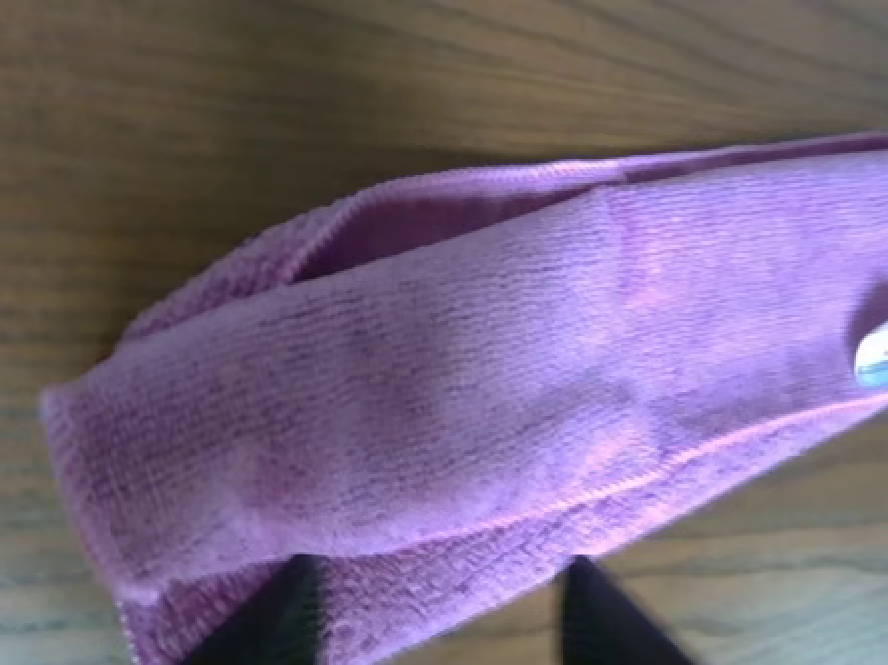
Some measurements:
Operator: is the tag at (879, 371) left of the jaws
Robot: No.
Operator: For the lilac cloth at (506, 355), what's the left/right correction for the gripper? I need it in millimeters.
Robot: 17 mm to the right, more or less.
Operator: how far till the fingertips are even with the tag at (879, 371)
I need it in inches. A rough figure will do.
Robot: Still 5 in.
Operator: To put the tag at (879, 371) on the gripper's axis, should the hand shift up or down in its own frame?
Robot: Shift down.
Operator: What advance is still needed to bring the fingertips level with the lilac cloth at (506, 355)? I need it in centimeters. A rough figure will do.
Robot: 6 cm.
